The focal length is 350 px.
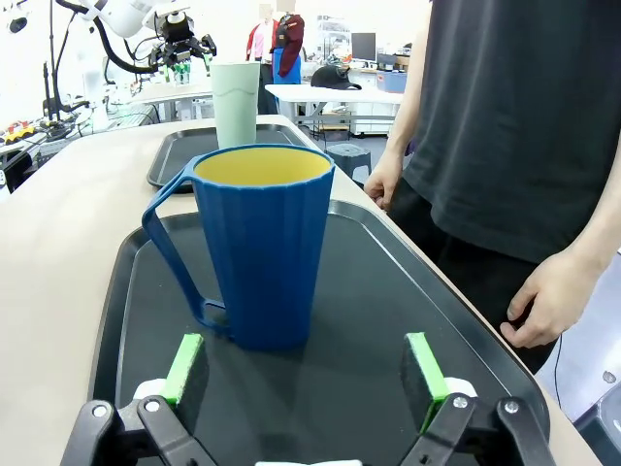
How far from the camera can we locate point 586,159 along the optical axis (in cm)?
30.5

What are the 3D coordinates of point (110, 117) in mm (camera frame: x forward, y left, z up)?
(1798, 1220, 745)

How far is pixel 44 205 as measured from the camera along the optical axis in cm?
42.8

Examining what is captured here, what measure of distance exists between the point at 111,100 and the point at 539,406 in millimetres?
2718

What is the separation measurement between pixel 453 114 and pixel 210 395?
0.454m

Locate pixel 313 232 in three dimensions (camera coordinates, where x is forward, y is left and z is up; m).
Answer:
(0.186, -0.001, 0.004)

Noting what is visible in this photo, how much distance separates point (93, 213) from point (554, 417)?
530 millimetres

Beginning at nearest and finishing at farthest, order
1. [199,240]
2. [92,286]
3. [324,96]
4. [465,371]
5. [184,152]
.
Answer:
[465,371] → [92,286] → [199,240] → [184,152] → [324,96]

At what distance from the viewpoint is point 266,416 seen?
18.2 cm

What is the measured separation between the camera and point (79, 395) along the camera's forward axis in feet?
0.587

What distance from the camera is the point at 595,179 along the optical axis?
1.008ft

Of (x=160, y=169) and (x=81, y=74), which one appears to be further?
(x=81, y=74)

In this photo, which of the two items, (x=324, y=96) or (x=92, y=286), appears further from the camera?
(x=324, y=96)

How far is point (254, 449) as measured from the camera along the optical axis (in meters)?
0.163

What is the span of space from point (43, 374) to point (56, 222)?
0.270 metres

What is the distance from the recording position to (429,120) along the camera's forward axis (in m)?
0.524

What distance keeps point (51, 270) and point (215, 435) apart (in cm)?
26.0

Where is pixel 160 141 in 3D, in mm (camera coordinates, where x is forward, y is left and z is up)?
(706, 332, 219)

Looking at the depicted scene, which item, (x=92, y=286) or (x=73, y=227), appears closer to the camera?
(x=92, y=286)

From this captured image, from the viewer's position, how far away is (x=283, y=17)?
333.2 cm

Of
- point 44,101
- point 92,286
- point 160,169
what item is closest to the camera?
point 92,286

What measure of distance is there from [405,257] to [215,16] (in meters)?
4.503

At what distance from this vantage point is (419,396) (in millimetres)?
105
